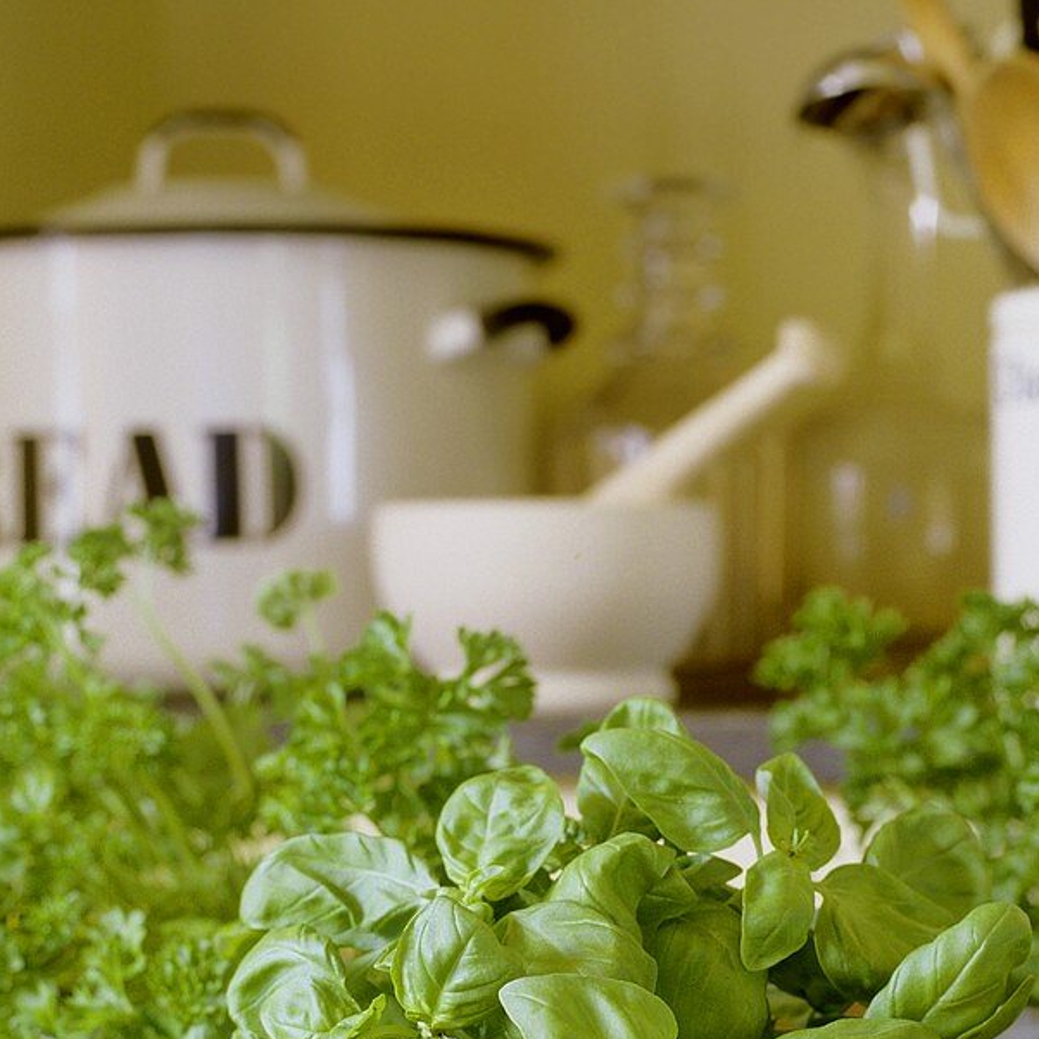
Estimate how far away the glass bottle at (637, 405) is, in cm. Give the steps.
Opposite edges: (699, 178), (699, 670)
Actual size ~ 26.3 cm
Size in the image = 670 - 178 = 492 px
Focal length ~ 2670 px
Distance = focal length * actual size / size in the image = 2670 * 26.3 / 492 = 142.7 cm
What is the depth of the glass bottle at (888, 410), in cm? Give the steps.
Opposite edges: (921, 123), (885, 607)
Actual size ~ 24.4 cm
Size in the image = sqrt((921 - 885)**2 + (607 - 123)**2) = 485 px
Distance = focal length * actual size / size in the image = 2670 * 24.4 / 485 = 134.3 cm
